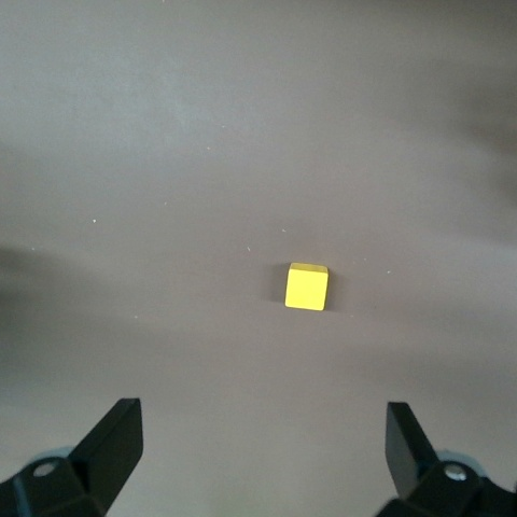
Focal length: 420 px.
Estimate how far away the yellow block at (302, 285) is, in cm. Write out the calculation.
Physical size ~ 5.0 cm
Edge pixels: (287, 284), (326, 288)
Size in the image = sqrt((326 - 287)**2 + (288 - 284)**2) = 39 px
Distance = focal length * physical size / size in the image = 420 * 5.0 / 39 = 53.8 cm
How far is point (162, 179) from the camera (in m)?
0.560
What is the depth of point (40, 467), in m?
0.110
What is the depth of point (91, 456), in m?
0.114
